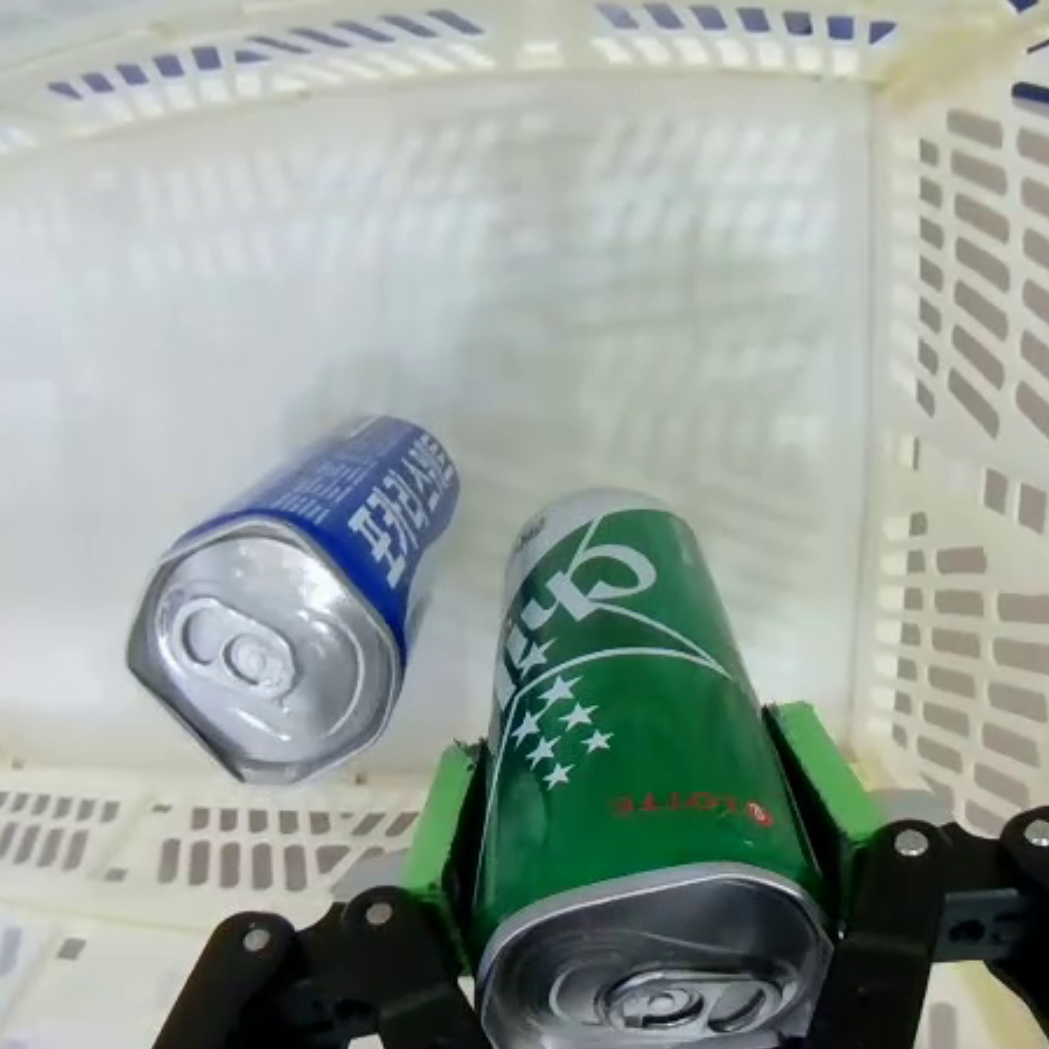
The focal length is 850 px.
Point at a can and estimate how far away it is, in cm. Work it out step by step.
Pixel: (279, 613)
Opposite edges: (231, 504), (403, 676)
Apparent size = √((403 − 231)² + (676 − 504)²) = 243 px
Real size ≈ 4.3 cm
Distance from the camera = focal length × real size / apparent size = 850 × 4.3 / 243 = 15.0 cm
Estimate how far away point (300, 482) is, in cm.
16.1
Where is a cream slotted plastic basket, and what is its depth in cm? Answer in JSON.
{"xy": [933, 274], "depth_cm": 22.1}
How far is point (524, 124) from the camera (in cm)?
24.0
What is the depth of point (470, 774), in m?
0.14
